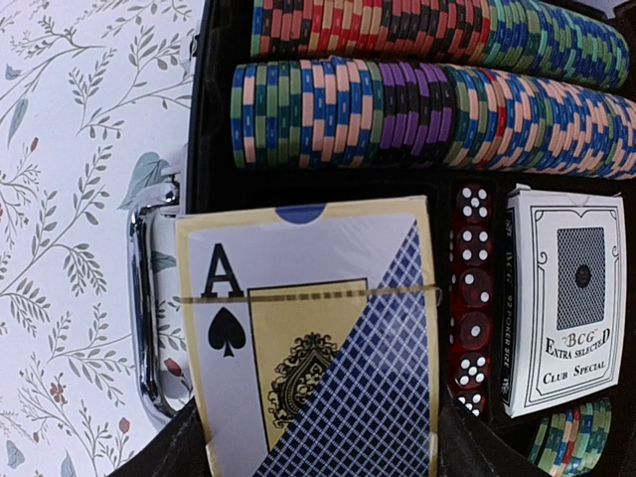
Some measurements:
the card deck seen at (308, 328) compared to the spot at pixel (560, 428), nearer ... the card deck seen at (308, 328)
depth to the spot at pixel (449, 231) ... 12.0 cm
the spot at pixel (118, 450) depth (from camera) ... 13.4 cm
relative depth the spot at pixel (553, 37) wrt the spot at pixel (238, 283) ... 2.0 cm
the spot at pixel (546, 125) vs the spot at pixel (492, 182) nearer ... the spot at pixel (546, 125)
